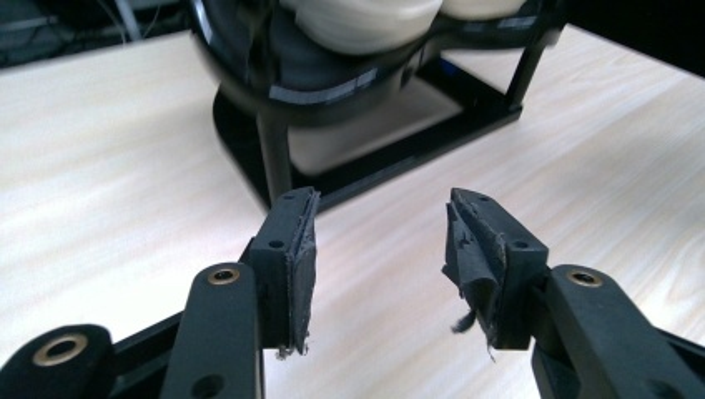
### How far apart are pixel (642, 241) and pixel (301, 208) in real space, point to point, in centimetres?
about 28.3 cm

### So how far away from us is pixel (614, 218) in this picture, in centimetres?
about 27.5 cm

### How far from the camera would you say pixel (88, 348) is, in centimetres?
about 5.3 cm

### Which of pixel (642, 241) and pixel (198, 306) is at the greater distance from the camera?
pixel (642, 241)

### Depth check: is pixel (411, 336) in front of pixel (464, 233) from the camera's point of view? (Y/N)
N

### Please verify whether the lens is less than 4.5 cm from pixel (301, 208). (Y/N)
N

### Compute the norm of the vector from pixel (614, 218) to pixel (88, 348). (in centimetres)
about 32.9 cm

